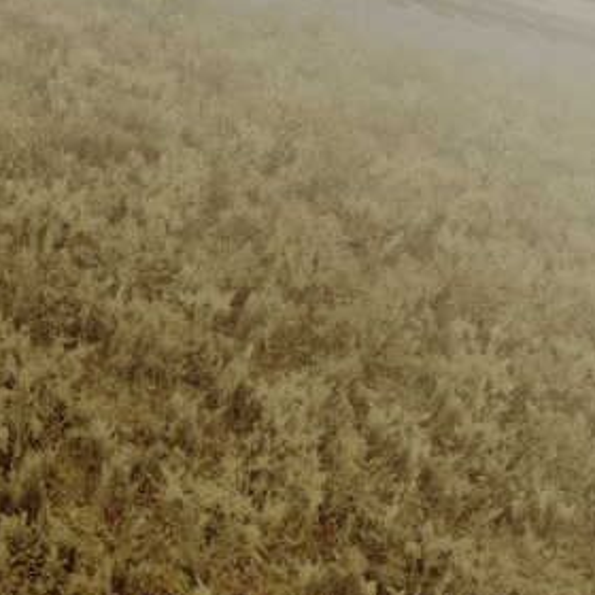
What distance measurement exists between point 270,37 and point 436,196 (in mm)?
4079

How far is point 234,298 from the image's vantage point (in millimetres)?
5612

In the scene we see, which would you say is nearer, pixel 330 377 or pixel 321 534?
pixel 321 534

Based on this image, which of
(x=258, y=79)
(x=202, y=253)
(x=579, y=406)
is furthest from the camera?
(x=258, y=79)

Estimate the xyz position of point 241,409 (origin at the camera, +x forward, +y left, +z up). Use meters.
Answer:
(4.78, 0.40, -0.70)

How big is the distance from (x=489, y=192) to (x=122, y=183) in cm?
459

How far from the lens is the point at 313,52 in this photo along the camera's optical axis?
33.1 feet

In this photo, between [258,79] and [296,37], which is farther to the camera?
[296,37]

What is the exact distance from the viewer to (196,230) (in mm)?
5862

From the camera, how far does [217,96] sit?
26.2 ft

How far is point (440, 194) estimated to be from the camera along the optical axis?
744 centimetres

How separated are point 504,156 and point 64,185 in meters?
6.16

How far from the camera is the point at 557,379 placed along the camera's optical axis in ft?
18.5

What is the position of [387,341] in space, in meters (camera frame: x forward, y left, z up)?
(5.34, -0.65, -0.27)

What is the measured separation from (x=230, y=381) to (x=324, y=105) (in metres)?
4.35

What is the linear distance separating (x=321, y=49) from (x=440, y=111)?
7.18 ft

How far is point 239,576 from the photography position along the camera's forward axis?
3.98 meters

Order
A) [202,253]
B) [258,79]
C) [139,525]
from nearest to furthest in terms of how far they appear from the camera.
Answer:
[139,525] → [202,253] → [258,79]

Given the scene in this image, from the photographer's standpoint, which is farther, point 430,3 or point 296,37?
point 430,3

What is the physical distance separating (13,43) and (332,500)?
19.0ft

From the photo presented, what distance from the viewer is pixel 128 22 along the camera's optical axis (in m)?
8.27

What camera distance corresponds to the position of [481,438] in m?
4.98

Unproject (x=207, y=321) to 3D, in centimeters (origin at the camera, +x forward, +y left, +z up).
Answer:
(506, 67, -14)
